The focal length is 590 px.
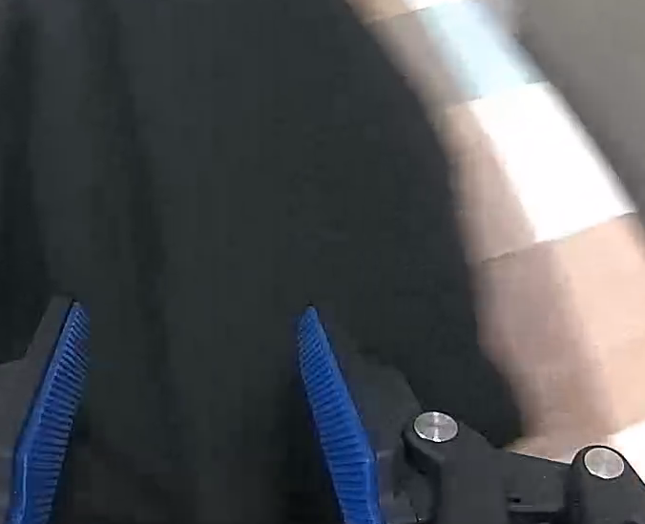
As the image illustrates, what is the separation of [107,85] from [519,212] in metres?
0.173

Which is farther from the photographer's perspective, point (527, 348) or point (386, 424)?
point (527, 348)

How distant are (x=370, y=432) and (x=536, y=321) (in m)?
0.100

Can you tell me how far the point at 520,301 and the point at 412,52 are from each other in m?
0.121

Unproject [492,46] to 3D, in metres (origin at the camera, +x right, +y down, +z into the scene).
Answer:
(0.076, -0.087, 0.230)

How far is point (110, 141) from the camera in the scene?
21.0 centimetres

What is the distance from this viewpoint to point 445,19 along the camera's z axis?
244 mm

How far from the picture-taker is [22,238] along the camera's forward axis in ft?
0.619

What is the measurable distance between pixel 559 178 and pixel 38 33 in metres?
0.249

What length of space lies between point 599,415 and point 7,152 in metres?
0.230

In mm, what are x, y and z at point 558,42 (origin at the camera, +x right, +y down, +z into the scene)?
(159, -132, 338)

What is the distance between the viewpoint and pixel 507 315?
172 mm

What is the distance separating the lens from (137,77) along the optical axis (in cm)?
23.6

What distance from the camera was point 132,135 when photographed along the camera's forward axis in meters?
0.218

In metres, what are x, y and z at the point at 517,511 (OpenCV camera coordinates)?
(0.030, 0.037, 0.077)

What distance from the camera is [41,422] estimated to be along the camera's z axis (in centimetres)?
8.2

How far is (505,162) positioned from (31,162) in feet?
0.595

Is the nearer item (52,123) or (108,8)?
(52,123)

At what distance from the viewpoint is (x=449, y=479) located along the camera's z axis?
0.252 feet

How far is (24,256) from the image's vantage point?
18.4 centimetres

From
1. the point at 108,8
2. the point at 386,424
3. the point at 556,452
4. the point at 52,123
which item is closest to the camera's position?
the point at 386,424

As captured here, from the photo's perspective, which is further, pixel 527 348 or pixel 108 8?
pixel 108 8

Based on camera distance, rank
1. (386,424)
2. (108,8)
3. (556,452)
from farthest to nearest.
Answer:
(108,8) > (556,452) > (386,424)
